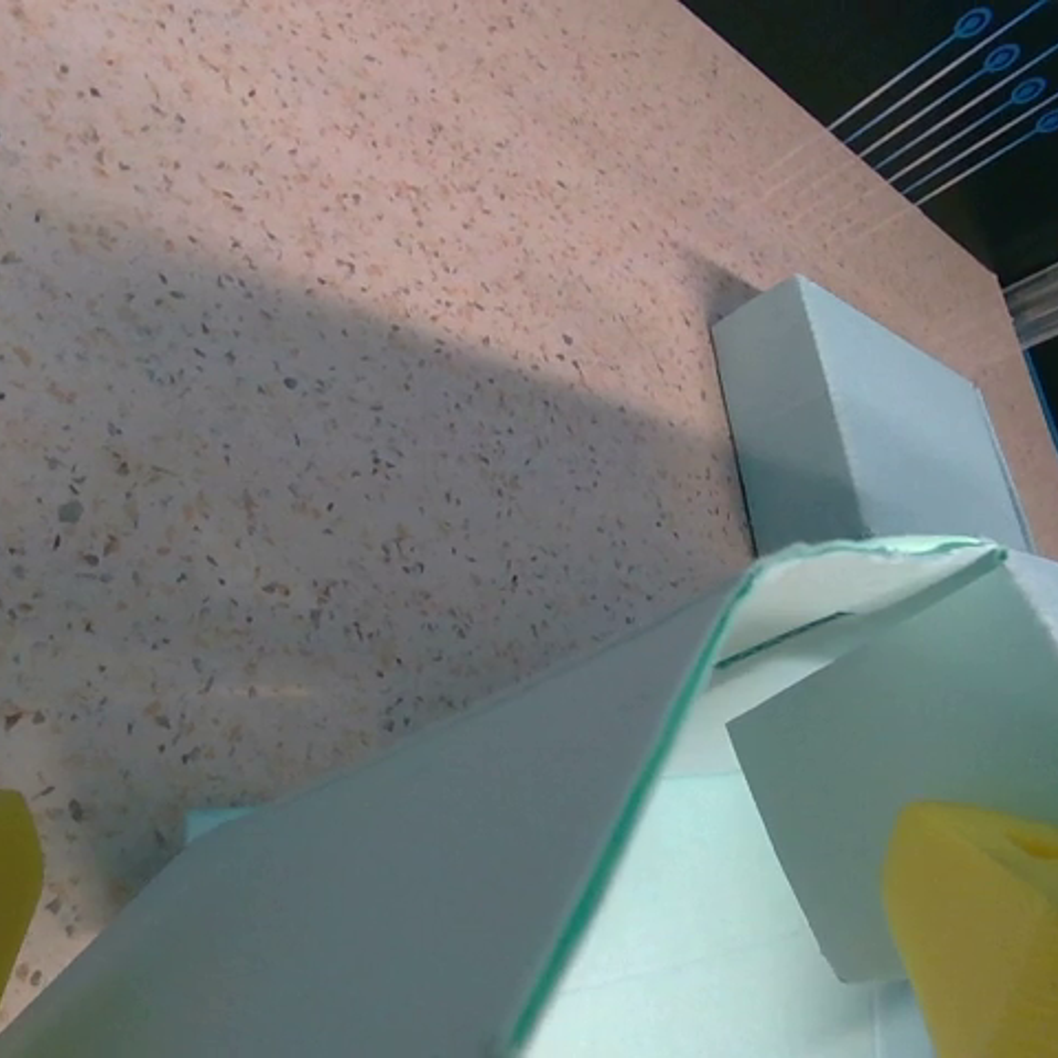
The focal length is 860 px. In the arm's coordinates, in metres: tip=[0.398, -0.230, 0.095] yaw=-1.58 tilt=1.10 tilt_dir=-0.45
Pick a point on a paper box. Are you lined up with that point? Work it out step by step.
Paper box: at (867, 439)
Going straight down, the gripper lands at: (209, 877)
Gap right in the picture ≈ 0.208 m
Gap up in the picture ≈ 0.152 m
Picture right, in the arm's axes = (cos(yaw), sin(yaw)) = (cos(-1.58), sin(-1.58)) = (-0.009, -1.000)
Picture up, in the arm's axes = (-sin(yaw), cos(yaw)) = (1.000, -0.009)
Move = gap right × picture right + gap up × picture up = 0.208 × (-0.009, -1.000) + 0.152 × (1.000, -0.009) = (0.150, -0.209) m
Target = tip + move = (0.398, -0.230) + (0.150, -0.209) = (0.548, -0.439) m
Length of the move = √(0.150² + (-0.209)²) = 0.257 m
Lined up (within 0.02 m)? 0.257 ≥ 0.02, so no
